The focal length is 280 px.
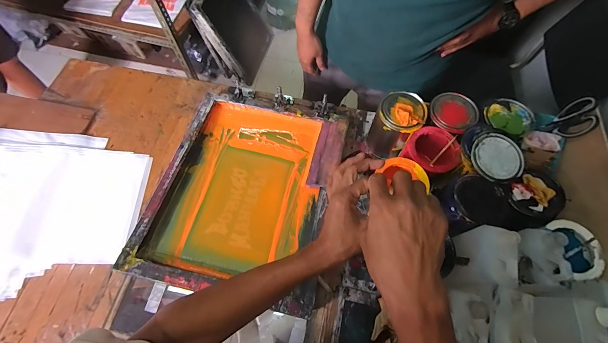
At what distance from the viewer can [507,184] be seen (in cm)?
56.4

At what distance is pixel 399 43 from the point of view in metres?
0.642

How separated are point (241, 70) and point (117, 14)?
2.178ft

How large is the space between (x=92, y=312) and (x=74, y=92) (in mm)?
613

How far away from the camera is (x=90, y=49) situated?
183.7 cm

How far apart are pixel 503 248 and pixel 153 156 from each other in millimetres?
791

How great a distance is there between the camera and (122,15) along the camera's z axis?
146.1 cm

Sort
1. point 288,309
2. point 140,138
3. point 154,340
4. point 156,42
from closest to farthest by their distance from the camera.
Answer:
point 154,340
point 288,309
point 140,138
point 156,42

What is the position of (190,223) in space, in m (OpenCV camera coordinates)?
(-0.256, 0.117, 0.641)

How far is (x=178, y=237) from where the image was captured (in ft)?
2.046

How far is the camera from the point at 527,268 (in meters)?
0.480

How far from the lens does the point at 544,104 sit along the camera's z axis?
998mm

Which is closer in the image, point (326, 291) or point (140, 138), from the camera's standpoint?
point (326, 291)

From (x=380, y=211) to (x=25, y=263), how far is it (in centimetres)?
77.5

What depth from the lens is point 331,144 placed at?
710 mm

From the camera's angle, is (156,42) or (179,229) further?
(156,42)

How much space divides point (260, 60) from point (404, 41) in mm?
1483

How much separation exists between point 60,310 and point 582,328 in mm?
945

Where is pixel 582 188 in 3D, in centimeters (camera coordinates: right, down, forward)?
(59.4, 3.6, 60.7)

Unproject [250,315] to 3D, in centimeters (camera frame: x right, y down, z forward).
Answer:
(-7.3, 19.8, 39.1)

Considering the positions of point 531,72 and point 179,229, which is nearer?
point 179,229

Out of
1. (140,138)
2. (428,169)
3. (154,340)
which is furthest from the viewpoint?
(140,138)

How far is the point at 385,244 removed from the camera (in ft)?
0.915
